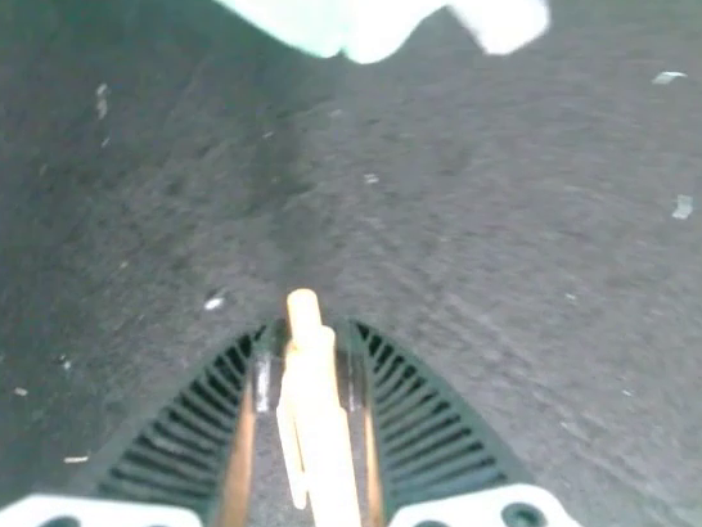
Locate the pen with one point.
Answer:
[314,427]

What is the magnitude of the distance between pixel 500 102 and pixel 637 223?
7.0 centimetres

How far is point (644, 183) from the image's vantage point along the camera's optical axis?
218mm

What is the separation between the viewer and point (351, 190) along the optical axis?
8.17 inches

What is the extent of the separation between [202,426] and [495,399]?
15.0cm

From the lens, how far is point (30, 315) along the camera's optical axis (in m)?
0.20

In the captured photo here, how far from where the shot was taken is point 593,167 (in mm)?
215

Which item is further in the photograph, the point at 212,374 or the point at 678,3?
the point at 678,3

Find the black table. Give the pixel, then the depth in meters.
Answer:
(544, 229), 0.216 meters

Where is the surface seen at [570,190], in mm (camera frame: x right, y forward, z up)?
(81, 215, 27)

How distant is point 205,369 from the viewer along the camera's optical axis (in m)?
0.12

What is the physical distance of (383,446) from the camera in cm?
9.5

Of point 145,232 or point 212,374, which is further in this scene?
point 145,232

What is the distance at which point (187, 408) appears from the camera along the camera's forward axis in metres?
0.11

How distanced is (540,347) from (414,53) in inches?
4.69

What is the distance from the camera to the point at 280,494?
8.63 inches

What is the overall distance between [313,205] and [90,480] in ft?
0.44

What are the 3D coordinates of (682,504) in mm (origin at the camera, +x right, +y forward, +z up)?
(135, 238, -98)
